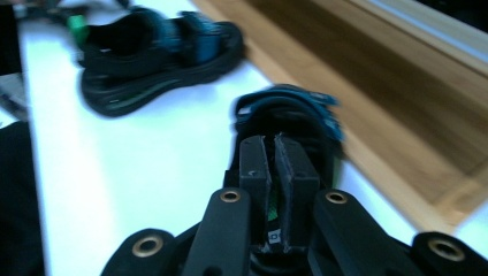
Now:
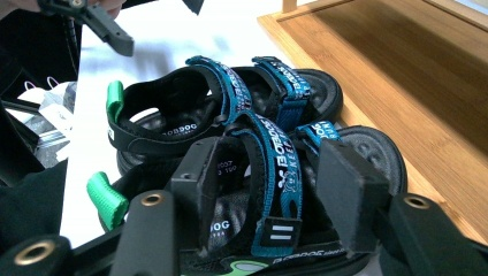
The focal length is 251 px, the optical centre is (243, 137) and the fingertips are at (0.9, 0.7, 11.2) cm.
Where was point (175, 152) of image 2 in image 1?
[128, 71]
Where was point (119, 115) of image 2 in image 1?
[85, 39]
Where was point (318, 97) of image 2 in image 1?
[227, 39]
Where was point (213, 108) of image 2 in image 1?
[149, 36]
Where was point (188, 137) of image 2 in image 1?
[134, 57]
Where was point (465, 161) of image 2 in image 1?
[323, 73]
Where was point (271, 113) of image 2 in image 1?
[192, 46]
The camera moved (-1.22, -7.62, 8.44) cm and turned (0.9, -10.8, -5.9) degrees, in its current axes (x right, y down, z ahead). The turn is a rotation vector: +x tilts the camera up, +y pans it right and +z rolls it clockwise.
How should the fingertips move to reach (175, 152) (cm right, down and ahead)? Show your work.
Same point in image 1: (128, 71)
Lens distortion: small
Corrected for the turn = (128, 71) rotated by (-0.9, 10.8, 5.9) degrees = (188, 71)
Shift in y = 71 − 152 = -81 px
Pixels from centre = 71 − 137 = -66 px
Depth = (focal length × move down − pixels from centre × move ahead) / shift = (251 × (-7.62) − (-66) × 8.44) / (-81) = (-1912.62 − (-557.04)) / (-81) = -1355.58 / (-81) = 16.7 cm
Right of the camera = (x − centre x) × depth / focal length = (175 − 243) × 16.7 / 251 = -4.5 cm
Down from the camera = (y − centre y) × depth / focal length = (152 − 137) × 16.7 / 251 = 1.0 cm
Offset = (right, down, depth) − fingertips = (-4.5, 1.0, 16.7) − (0.9, 0.7, 11.2) = (-5.4, 0.3, 5.5) cm
Between the fingers? no
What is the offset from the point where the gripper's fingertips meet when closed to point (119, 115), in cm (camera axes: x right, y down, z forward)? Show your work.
Same point in image 1: (85, 39)
Lens distortion: small
Corrected for the turn = (85, 39) rotated by (-0.9, 10.8, 5.9) degrees = (155, 40)
Shift in y = 40 − 115 = -75 px
Pixels from centre = 40 − 137 = -97 px
Depth = (focal length × move down − pixels from centre × move ahead) / shift = (251 × (-7.62) − (-97) × 8.44) / (-75) = (-1912.62 − (-818.68)) / (-75) = -1093.94 / (-75) = 14.6 cm
Right of the camera = (x − centre x) × depth / focal length = (119 − 243) × 14.6 / 251 = -7.2 cm
Down from the camera = (y − centre y) × depth / focal length = (115 − 137) × 14.6 / 251 = -1.3 cm
Offset = (right, down, depth) − fingertips = (-7.2, -1.3, 14.6) − (0.9, 0.7, 11.2) = (-8.1, -2.0, 3.4) cm
Between the fingers? no
